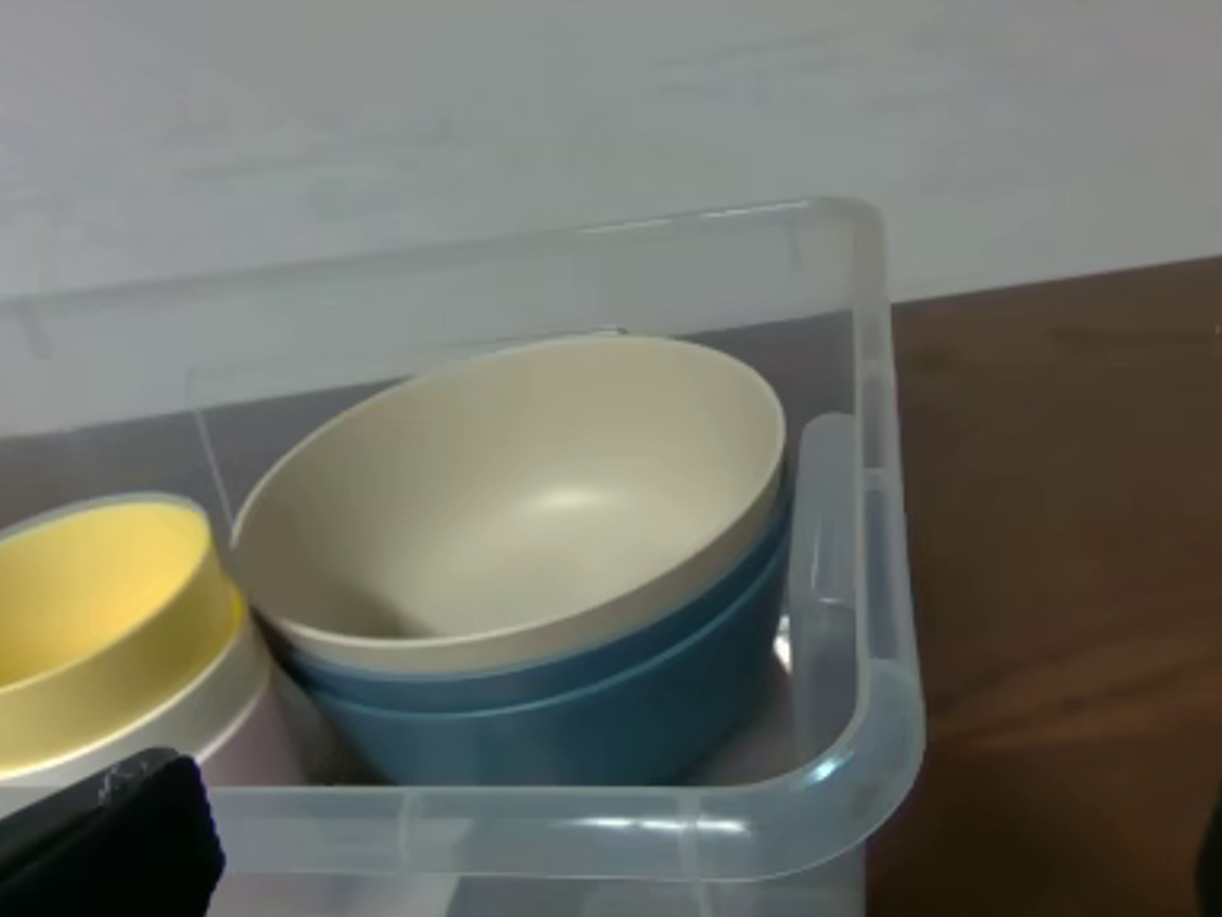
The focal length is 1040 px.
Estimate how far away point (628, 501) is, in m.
0.37
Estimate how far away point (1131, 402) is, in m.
0.46
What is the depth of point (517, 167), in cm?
56.5
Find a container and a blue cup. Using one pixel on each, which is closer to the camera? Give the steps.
Container: at (513, 858), depth ≈ 14.1 cm
Blue cup: at (625, 730), depth ≈ 26.3 cm
Compare the depths: 14.1 < 26.3
Closer: container
